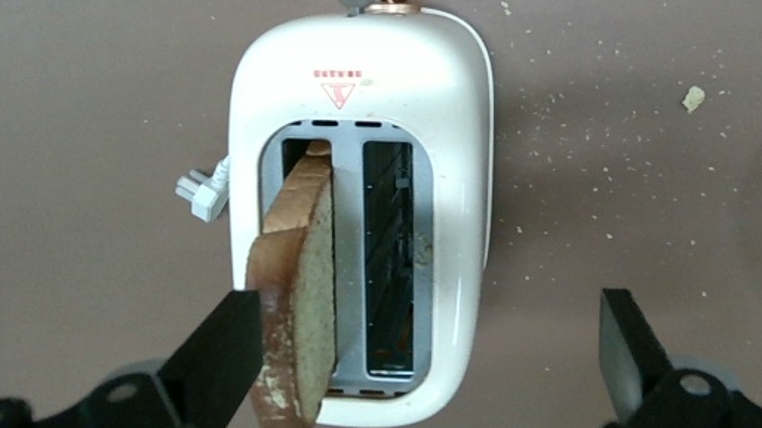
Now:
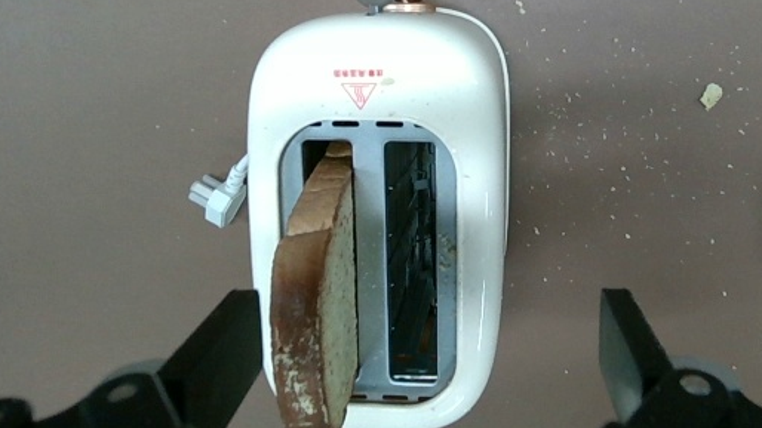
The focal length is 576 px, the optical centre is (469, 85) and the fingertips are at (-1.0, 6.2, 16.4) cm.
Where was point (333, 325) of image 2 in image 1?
[307, 321]
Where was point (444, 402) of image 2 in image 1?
[419, 397]
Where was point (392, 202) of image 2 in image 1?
[372, 200]
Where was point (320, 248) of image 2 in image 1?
[295, 245]
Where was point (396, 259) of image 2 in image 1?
[377, 257]
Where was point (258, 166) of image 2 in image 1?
[239, 164]
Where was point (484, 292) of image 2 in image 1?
[459, 290]
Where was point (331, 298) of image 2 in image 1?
[305, 294]
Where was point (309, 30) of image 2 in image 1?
[290, 30]
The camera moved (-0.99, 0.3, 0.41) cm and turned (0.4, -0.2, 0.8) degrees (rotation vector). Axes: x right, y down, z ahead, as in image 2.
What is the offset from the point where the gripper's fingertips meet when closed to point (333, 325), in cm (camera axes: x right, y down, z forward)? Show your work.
In image 1: (307, 321)
Lens distortion: small
Without the rotation = (307, 321) rotated by (-0.4, 0.2, -0.8) degrees = (312, 328)
Disparity in x = 312 − 333 = -21 px
Pixels from centre = 312 − 469 = -157 px
Depth = (focal length × move right − pixels from centre × move ahead) / disparity = (576 × (-0.99) − (-157) × 0.41) / (-21) = (-570.24 − (-64.37)) / (-21) = -505.87 / (-21) = 24.1 cm
Right of the camera = (x − centre x) × depth / focal length = (333 − 469) × 24.1 / 576 = -5.7 cm
Down from the camera = (y − centre y) × depth / focal length = (325 − 85) × 24.1 / 576 = 10.0 cm
Offset = (right, down, depth) − fingertips = (-5.7, 10.0, 24.1) − (-1.0, 6.2, 16.4) = (-4.7, 3.8, 7.7) cm
Would the fingertips close on that exact spot? no
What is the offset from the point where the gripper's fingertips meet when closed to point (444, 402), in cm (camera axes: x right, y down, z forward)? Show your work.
In image 1: (419, 397)
Lens distortion: small
Without the rotation = (419, 397) rotated by (-0.4, 0.2, -0.8) degrees = (425, 403)
Disparity in x = 425 − 444 = -19 px
Pixels from centre = 425 − 469 = -44 px
Depth = (focal length × move right − pixels from centre × move ahead) / disparity = (576 × (-0.99) − (-44) × 0.41) / (-19) = (-570.24 − (-18.04)) / (-19) = -552.2 / (-19) = 29.1 cm
Right of the camera ≈ -1.3 cm
Down from the camera ≈ 16.2 cm
Offset = (right, down, depth) − fingertips = (-1.3, 16.2, 29.1) − (-1.0, 6.2, 16.4) = (-0.3, 10.0, 12.7) cm
Would the fingertips close on that exact spot? no
